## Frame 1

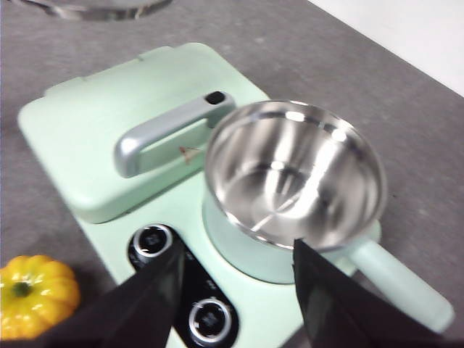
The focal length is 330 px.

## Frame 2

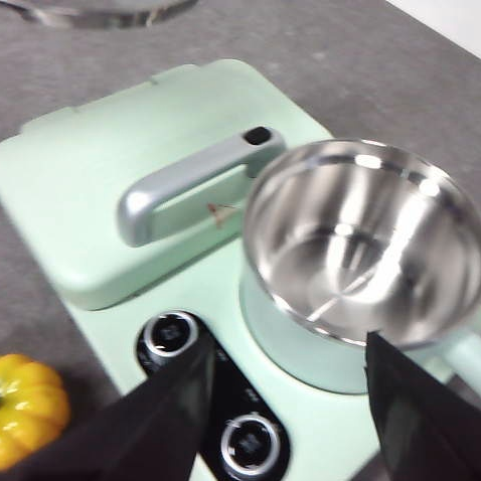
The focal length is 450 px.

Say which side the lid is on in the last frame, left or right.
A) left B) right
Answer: A)
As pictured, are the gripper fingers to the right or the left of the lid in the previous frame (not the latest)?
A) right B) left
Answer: A)
